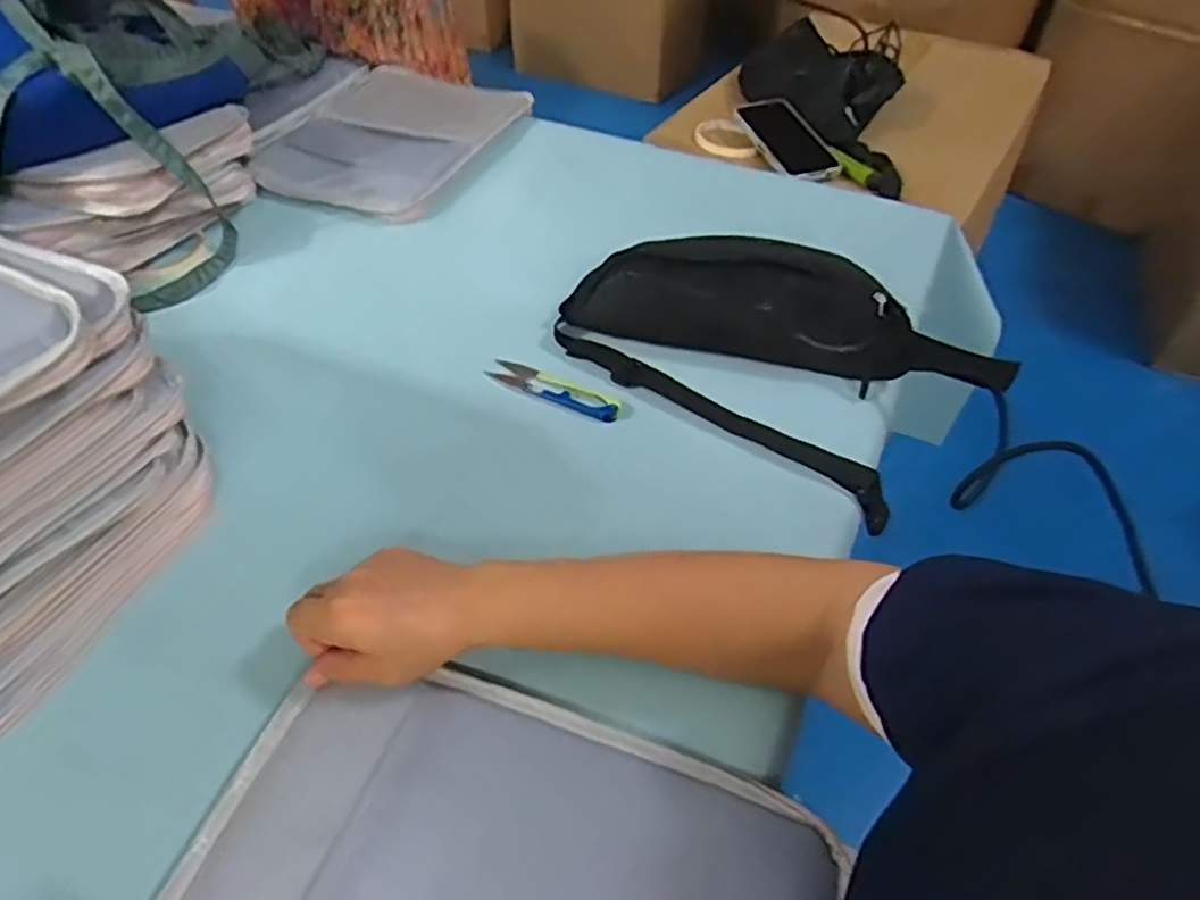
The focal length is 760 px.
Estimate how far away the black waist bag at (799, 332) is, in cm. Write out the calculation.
Edge pixels: (558, 309), (887, 506)
True span ~ 31.2 cm
Apparent span = sqrt((887 - 558)**2 + (506 - 309)**2) = 383 px
Distance = focal length * true span / apparent span = 760 * 31.2 / 383 = 61.9 cm
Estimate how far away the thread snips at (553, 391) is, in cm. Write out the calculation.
Edge pixels: (490, 371), (616, 420)
True span ~ 11.0 cm
Apparent span = sqrt((616 - 490)**2 + (420 - 371)**2) = 135 px
Distance = focal length * true span / apparent span = 760 * 11.0 / 135 = 61.9 cm
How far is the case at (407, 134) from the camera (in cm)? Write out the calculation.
Edge pixels: (250, 165), (532, 99)
True span ~ 33.7 cm
Apparent span = sqrt((532 - 250)**2 + (165 - 99)**2) = 290 px
Distance = focal length * true span / apparent span = 760 * 33.7 / 290 = 88.3 cm
